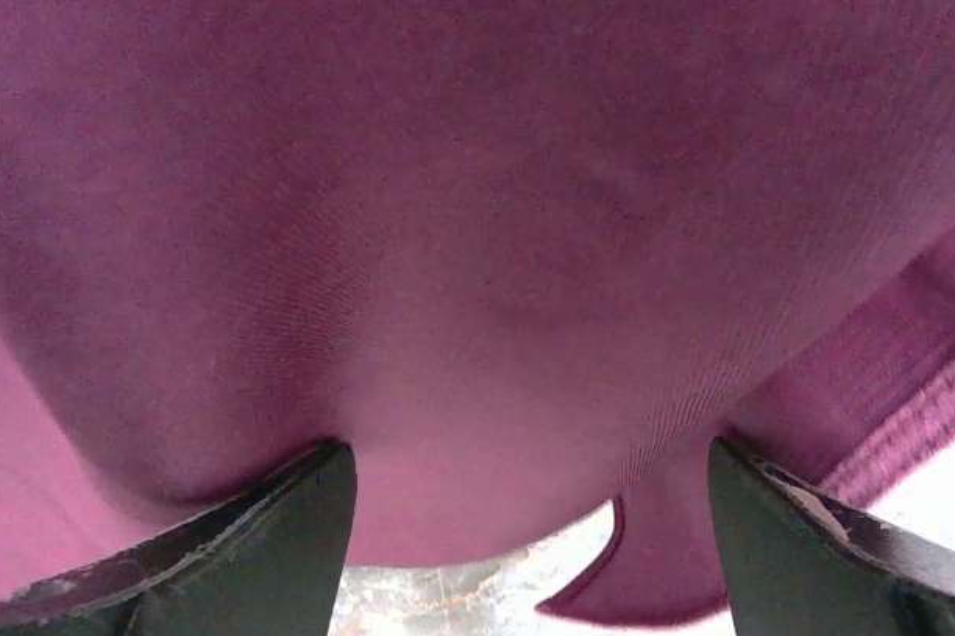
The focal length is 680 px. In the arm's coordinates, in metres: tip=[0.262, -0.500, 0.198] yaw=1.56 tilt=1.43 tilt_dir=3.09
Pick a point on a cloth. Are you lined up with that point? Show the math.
Cloth: pixel (520, 242)
Going straight down, the gripper lands at: (503, 496)
Error right in the image ≈ -0.015 m (measured in the arm's xy plane; from this camera angle, the point appears right of the landing spot)
Error up in the image ≈ 0.018 m
Image right, in the arm's axes = (cos(yaw), sin(yaw)) = (cos(1.56), sin(1.56)) = (0.011, 1.000)
Image up, in the arm's axes = (-sin(yaw), cos(yaw)) = (-1.000, 0.011)
Move = error right × image right + error up × image up = -0.015 × (0.011, 1.000) + 0.018 × (-1.000, 0.011) = (-0.018, -0.015) m
New position = tip + move = (0.262, -0.500) + (-0.018, -0.015) = (0.244, -0.515) m
Length of the move = √((-0.018)² + (-0.015)²) = 0.023 m
Lined up (within 0.02 m)? 0.023 ≥ 0.02, so no
